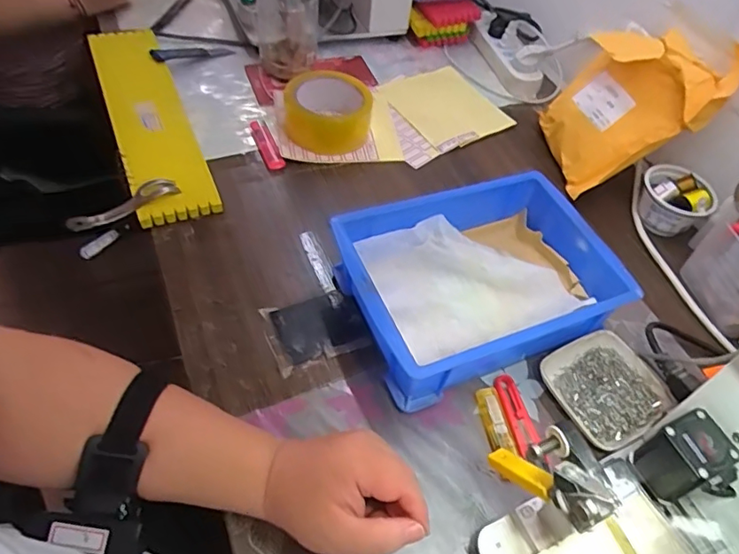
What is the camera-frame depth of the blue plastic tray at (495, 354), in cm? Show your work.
Opposite edges: (389, 393), (635, 280)
Physical span parallel to the image plane ≈ 25.5 cm
Apparent span = sqrt((635 - 389)^2 + (393 - 280)^2) = 271 px
Focal length ≈ 550 px
Depth = focal length * physical span / apparent span = 550 * 25.5 / 271 = 51.8 cm
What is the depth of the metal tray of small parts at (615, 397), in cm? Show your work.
Opposite edges: (568, 343), (644, 433)
Physical span parallel to the image plane ≈ 10.7 cm
Apparent span = sqrt((644 - 568)^2 + (433 - 343)^2) = 118 px
Depth = focal length * physical span / apparent span = 550 * 10.7 / 118 = 49.9 cm
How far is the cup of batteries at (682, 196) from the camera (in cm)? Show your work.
Opposite edges: (638, 202), (717, 202)
Physical span parallel to the image plane ≈ 9.4 cm
Apparent span = 717 - 638 = 79 px
Depth = focal length * physical span / apparent span = 550 * 9.4 / 79 = 65.4 cm
